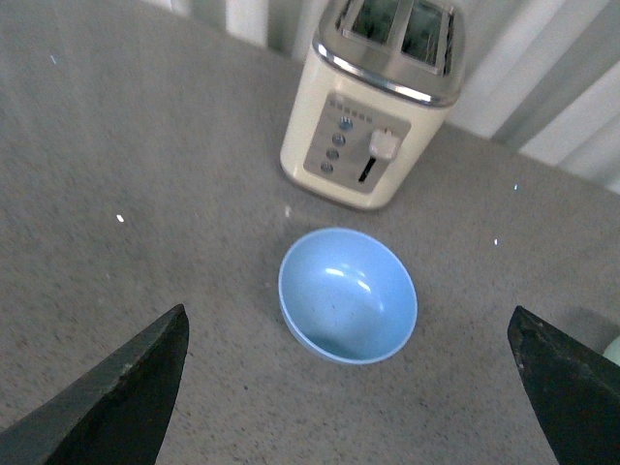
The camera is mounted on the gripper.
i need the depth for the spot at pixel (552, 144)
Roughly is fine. 64 cm
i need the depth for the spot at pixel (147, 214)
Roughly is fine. 42 cm
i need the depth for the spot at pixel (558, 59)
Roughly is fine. 54 cm
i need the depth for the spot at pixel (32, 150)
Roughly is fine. 42 cm
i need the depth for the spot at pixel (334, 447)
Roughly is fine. 33 cm
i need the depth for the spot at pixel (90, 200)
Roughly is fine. 41 cm
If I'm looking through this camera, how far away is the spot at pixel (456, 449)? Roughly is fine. 35 cm
